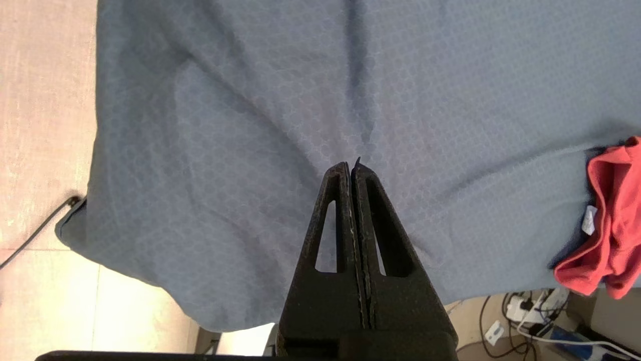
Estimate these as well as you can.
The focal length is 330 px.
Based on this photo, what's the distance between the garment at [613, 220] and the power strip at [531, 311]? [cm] 104.0 centimetres
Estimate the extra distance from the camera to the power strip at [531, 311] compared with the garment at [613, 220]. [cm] 83.4 centimetres
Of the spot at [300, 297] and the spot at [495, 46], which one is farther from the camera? the spot at [495, 46]
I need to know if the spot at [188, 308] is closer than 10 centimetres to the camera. no
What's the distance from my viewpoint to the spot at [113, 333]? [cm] 70.9 centimetres
